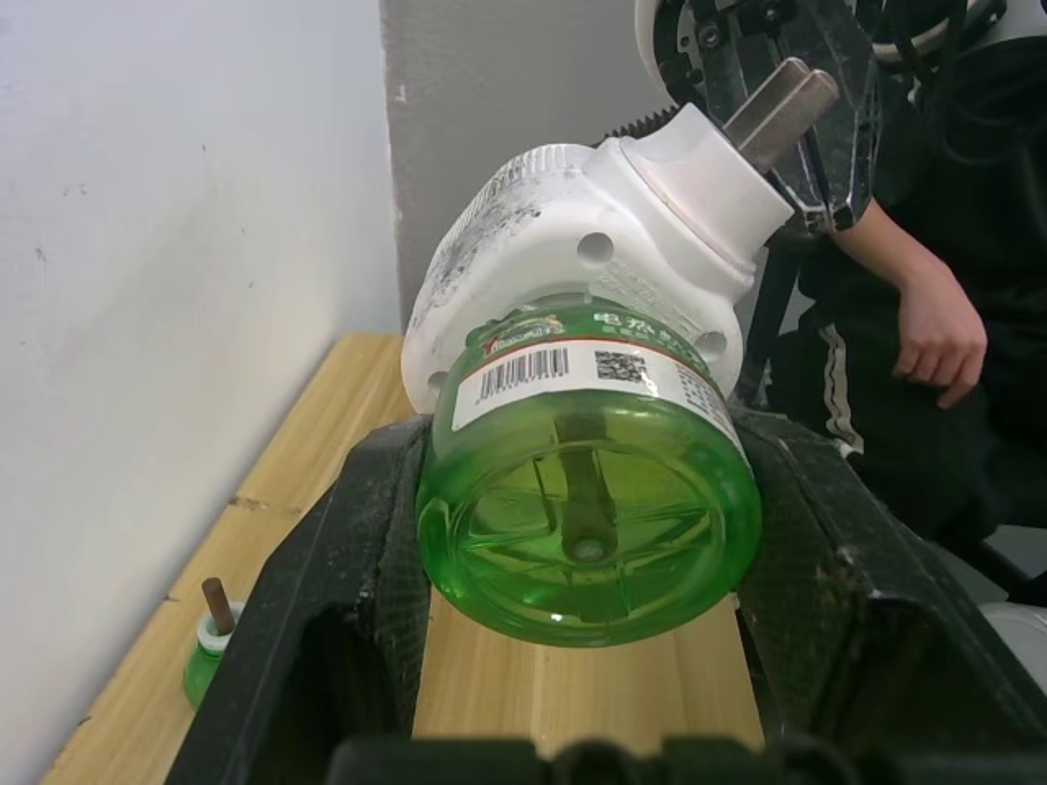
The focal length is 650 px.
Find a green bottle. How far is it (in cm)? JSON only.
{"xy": [591, 502], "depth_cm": 7.9}
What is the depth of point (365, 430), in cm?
43.8
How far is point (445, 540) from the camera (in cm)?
7.9
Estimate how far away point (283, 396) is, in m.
0.46
